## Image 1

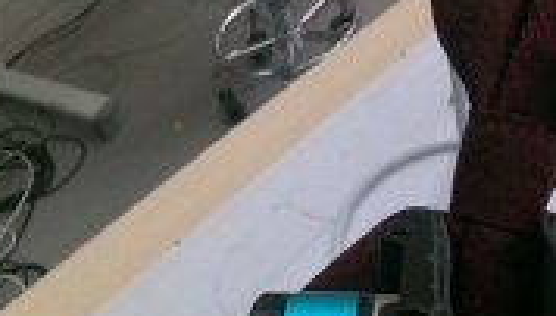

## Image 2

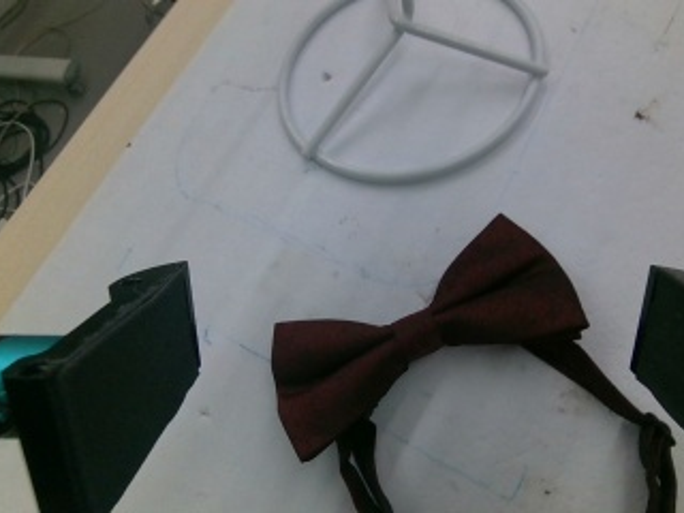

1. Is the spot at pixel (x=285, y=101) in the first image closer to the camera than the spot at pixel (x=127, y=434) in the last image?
no
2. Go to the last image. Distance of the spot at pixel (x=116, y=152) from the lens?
0.30 meters
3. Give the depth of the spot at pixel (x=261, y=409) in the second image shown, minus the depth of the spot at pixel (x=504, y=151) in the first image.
0.10 meters
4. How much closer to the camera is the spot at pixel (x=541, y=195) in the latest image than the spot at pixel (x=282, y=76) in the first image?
1.44 meters
